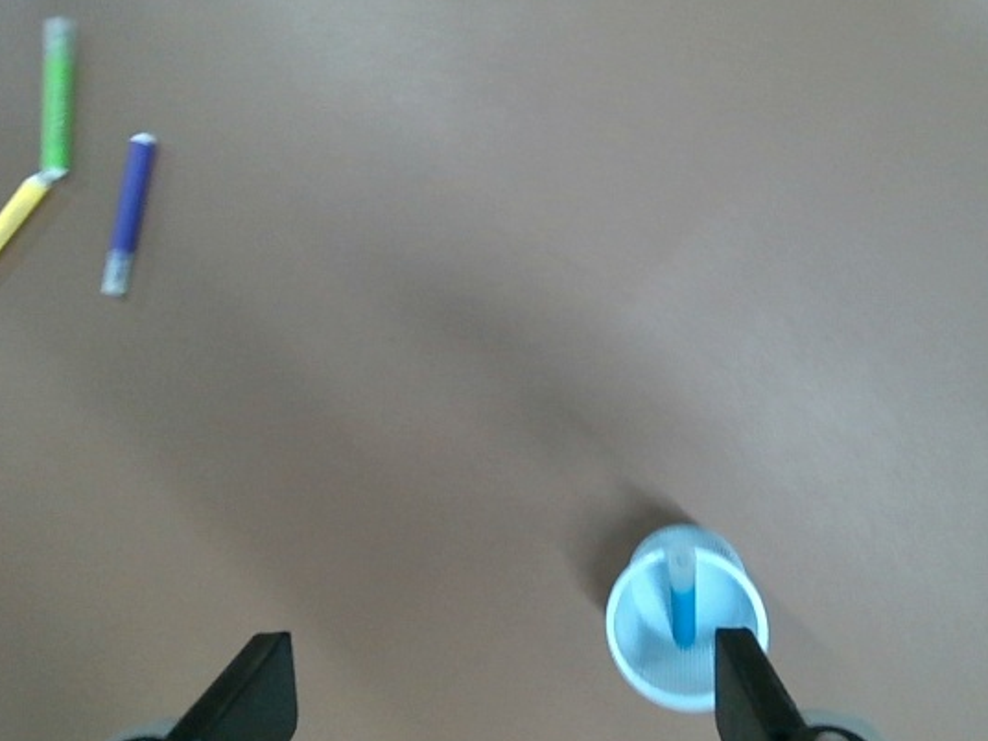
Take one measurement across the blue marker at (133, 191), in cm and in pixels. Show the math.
Physical size ≈ 13.4 cm
Opposite edges: (113, 295), (145, 134)
Apparent size = √((145 - 113)² + (295 - 134)²) = 164 px
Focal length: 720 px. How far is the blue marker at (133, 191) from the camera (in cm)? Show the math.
Depth = focal length · physical size / apparent size = 720 · 13.4 / 164 = 58.8 cm
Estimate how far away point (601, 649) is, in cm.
50.2
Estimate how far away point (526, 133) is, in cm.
52.0
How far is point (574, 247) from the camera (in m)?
0.511
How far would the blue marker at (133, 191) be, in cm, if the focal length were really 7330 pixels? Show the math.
Depth = focal length · physical size / apparent size = 7330 · 13.4 / 164 = 598.9 cm
